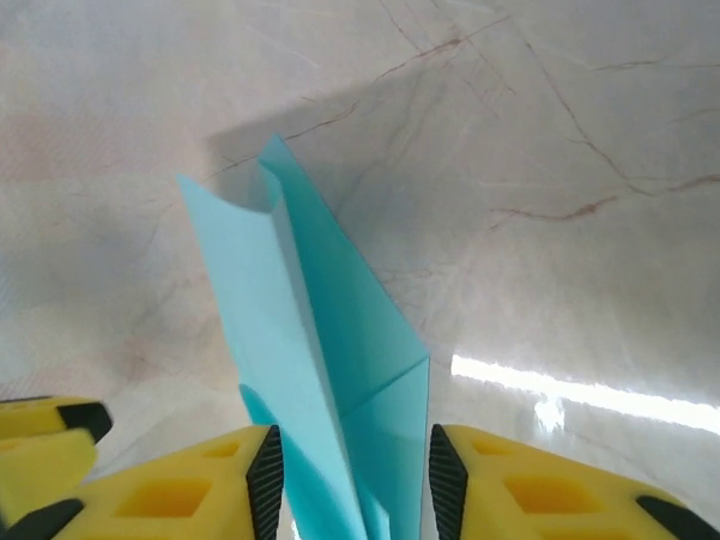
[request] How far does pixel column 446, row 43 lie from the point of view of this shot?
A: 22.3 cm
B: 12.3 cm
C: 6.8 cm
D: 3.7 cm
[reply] B
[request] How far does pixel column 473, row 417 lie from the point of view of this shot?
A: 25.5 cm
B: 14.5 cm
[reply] B
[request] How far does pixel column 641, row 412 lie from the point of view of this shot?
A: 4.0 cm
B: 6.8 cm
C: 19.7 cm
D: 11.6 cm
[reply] D
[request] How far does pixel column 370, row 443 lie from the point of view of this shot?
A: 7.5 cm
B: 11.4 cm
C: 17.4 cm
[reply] C
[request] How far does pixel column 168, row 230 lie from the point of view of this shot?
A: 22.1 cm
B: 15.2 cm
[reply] A
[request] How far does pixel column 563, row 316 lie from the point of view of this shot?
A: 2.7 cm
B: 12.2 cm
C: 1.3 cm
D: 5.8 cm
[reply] B
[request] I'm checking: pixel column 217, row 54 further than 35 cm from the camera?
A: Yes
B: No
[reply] B
